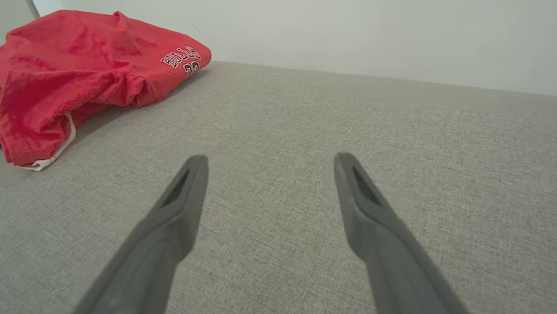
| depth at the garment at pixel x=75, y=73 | 328 mm. |
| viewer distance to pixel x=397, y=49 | 528 mm. |
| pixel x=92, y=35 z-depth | 369 mm. |
